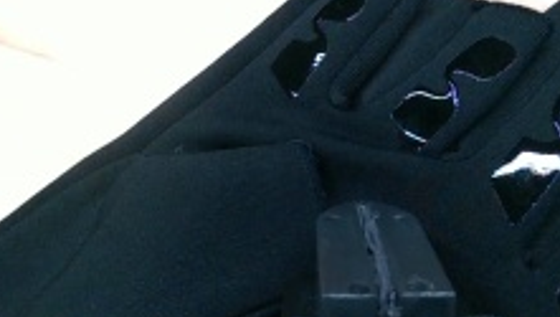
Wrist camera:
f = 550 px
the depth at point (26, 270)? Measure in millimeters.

around 102 millimeters

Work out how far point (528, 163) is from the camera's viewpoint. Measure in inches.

around 4.1 inches

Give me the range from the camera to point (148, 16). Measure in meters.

around 0.156 meters

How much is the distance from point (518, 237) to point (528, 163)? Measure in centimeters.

around 1.6 centimeters

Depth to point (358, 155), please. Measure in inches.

around 4.4 inches

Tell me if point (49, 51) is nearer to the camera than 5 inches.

no

